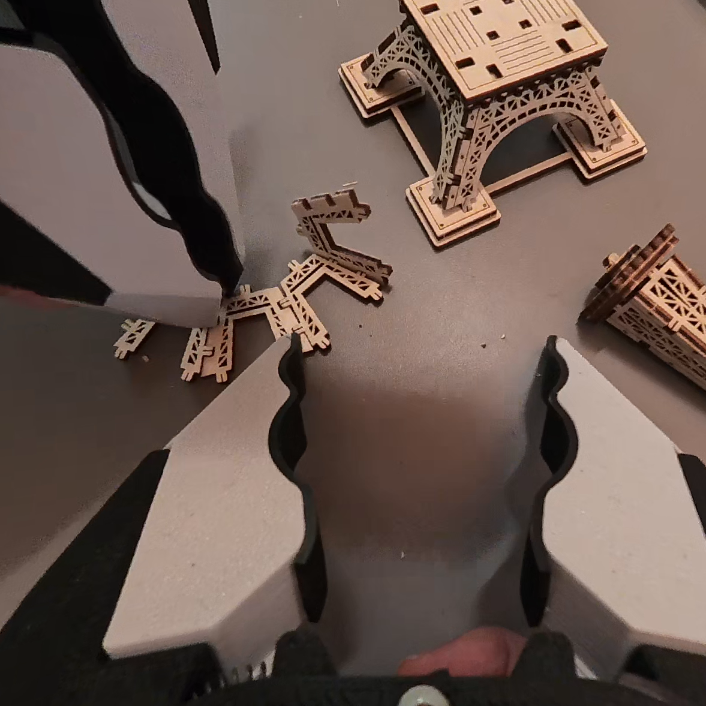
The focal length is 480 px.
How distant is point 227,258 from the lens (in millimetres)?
143

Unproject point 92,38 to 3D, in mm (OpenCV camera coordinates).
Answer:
(-43, -53, 93)

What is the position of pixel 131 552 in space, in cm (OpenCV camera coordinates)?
(-3.1, 2.9, 7.5)

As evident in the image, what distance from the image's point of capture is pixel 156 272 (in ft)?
0.369

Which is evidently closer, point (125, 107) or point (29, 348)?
point (125, 107)

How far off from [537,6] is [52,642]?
0.186 meters

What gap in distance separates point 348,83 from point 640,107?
4.24 inches

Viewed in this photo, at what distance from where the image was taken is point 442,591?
12.9cm

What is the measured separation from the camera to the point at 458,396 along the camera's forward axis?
0.480 ft

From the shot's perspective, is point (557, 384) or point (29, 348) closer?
point (557, 384)

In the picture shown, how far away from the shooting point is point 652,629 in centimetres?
5.4

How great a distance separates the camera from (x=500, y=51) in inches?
5.50

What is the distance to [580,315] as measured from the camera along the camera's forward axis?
0.477 feet

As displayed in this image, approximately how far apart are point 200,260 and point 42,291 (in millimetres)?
62

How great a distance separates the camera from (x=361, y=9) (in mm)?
204

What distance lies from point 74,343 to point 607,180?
0.188 m

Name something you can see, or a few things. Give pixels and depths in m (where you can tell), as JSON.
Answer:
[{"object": "spire", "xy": [702, 353], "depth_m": 0.120}, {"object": "chain", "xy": [348, 281]}]
